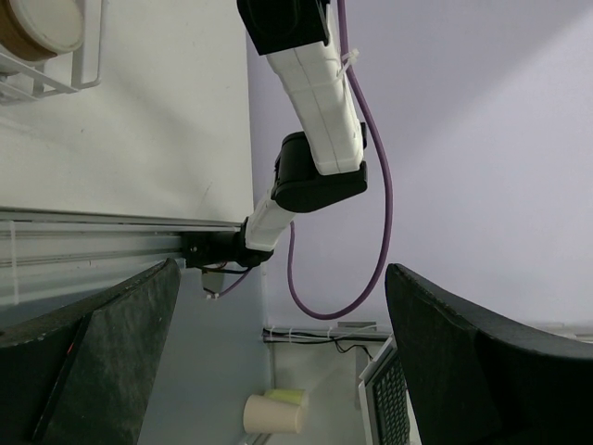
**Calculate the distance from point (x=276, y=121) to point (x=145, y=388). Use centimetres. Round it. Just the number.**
98

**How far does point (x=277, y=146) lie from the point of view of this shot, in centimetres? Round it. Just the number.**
103

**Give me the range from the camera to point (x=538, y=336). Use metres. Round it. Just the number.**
0.08

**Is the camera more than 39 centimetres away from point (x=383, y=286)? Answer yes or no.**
yes

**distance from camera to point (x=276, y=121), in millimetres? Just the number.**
1033

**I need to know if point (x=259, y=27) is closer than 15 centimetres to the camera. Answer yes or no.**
no

